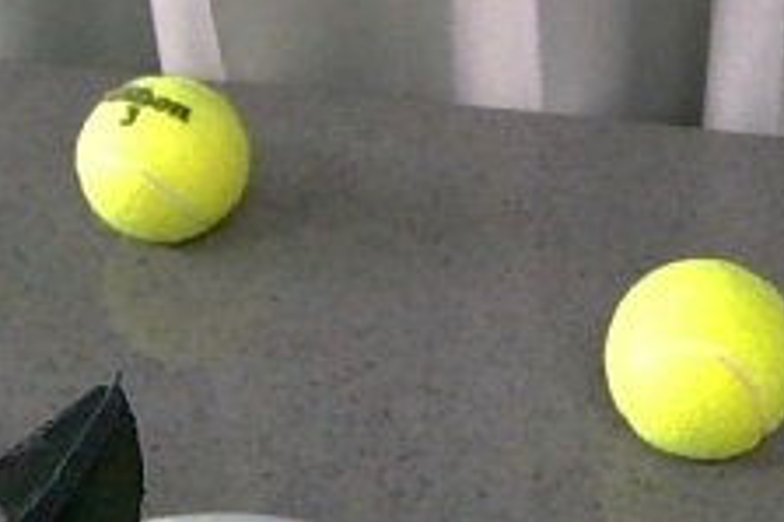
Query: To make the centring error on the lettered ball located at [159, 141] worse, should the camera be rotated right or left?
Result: right
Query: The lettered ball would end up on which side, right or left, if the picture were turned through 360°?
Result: left
